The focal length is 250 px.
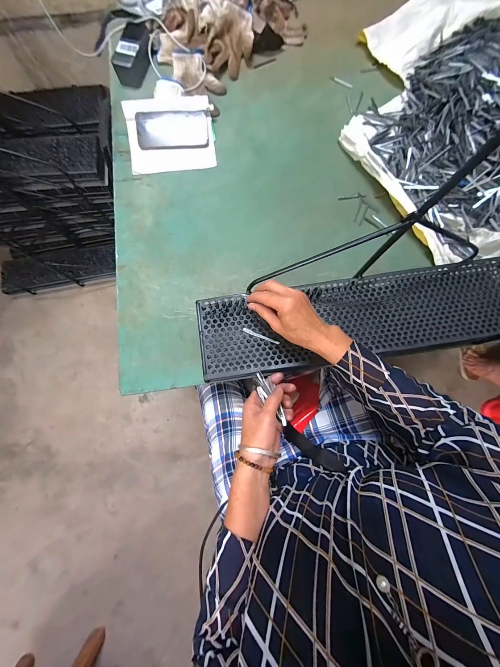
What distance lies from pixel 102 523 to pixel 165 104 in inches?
55.04

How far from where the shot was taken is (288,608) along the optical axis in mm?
217

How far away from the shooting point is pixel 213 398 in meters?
0.554

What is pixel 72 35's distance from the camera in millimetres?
777

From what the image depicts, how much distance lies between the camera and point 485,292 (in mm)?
462

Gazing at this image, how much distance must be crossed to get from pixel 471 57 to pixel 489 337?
2.123 feet

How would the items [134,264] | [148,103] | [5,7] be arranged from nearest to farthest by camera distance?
[134,264] < [148,103] < [5,7]

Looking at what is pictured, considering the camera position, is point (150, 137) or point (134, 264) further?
point (150, 137)

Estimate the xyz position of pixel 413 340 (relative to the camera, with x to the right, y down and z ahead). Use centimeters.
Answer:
(28.8, 1.2, 44.2)

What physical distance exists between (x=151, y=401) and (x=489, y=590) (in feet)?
3.478

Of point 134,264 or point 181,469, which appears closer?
point 134,264

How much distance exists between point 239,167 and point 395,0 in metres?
0.753

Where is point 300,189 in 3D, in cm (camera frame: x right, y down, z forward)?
(11.5, -32.8, 57.1)

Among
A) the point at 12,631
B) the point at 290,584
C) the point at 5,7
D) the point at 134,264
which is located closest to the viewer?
the point at 290,584

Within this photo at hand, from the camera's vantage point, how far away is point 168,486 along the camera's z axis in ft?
3.339

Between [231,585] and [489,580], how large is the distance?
10.22 inches

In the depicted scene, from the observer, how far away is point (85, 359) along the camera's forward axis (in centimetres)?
110.0

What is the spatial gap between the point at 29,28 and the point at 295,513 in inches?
55.24

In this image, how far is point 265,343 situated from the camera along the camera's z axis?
43.2 cm

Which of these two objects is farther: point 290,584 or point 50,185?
point 50,185

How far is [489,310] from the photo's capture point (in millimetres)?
451

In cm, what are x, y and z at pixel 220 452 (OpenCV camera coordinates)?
(-5.9, 24.0, 50.8)

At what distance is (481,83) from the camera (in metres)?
0.546
